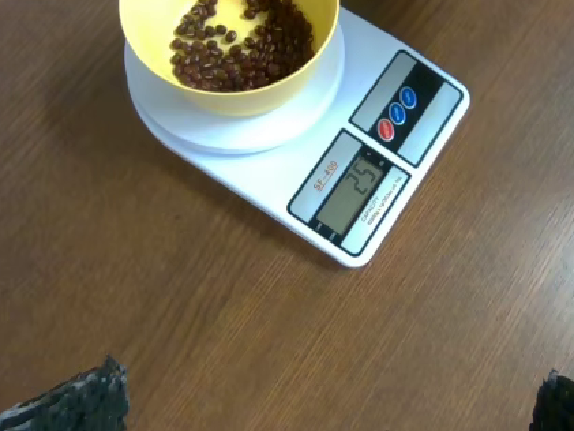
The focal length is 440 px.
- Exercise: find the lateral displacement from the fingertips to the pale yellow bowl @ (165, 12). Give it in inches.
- Around 4.1 in left.
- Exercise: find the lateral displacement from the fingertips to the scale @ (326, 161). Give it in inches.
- Around 0.3 in left.
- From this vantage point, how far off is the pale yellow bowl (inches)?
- Roughly 10.4 in.
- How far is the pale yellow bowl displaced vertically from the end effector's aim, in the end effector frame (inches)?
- Move 3.1 in up.
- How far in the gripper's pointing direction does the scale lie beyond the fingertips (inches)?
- About 8.2 in, forward only.
